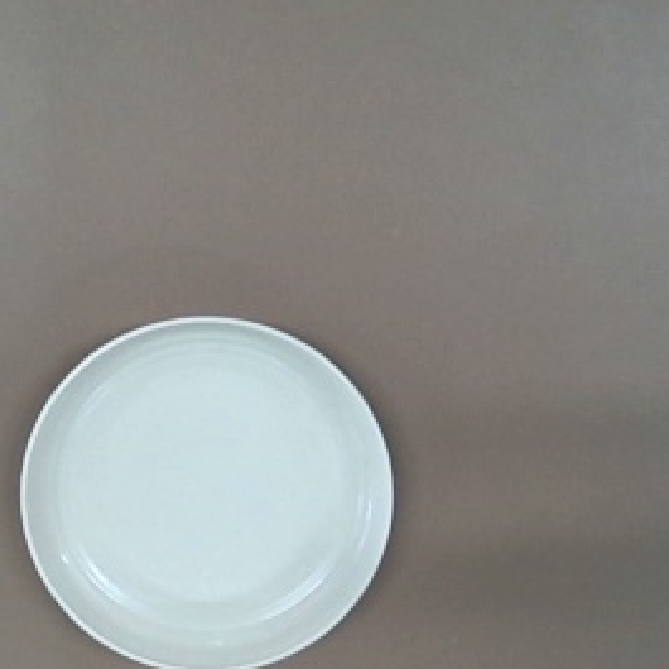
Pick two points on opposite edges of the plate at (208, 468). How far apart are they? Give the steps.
True size ≈ 19.8 cm
Edges: (21, 494), (392, 494)
Size in pixels = 392 - 21 = 371 px
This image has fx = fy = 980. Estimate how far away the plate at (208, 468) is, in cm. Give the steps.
Depth = focal length * true size / size in pixels = 980 * 19.8 / 371 = 52.3 cm
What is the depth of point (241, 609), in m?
0.55
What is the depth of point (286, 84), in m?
0.50
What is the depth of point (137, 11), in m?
0.49
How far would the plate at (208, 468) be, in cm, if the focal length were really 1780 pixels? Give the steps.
Depth = focal length * true size / size in pixels = 1780 * 19.8 / 371 = 95.0 cm
